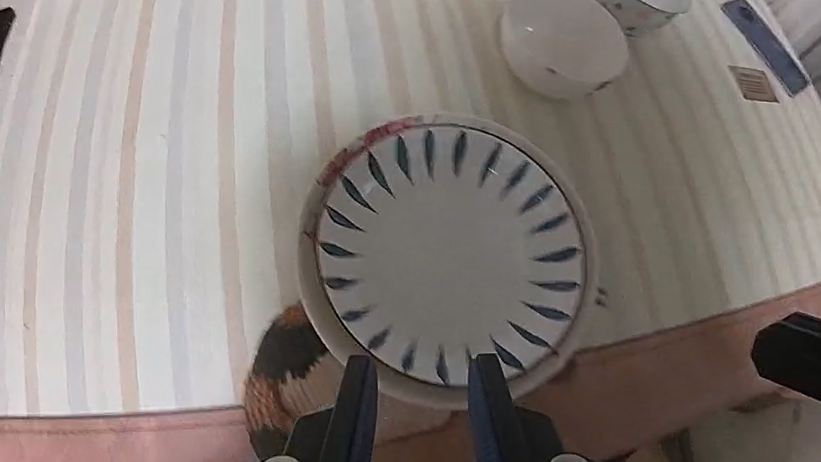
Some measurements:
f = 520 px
- Wider than 13 cm? I mean the floral-rimmed plate seen at column 445, row 245. (Y/N)
- Y
- What distance separates the floral-rimmed plate seen at column 445, row 245 from the camera in cm?
- 35.5 cm
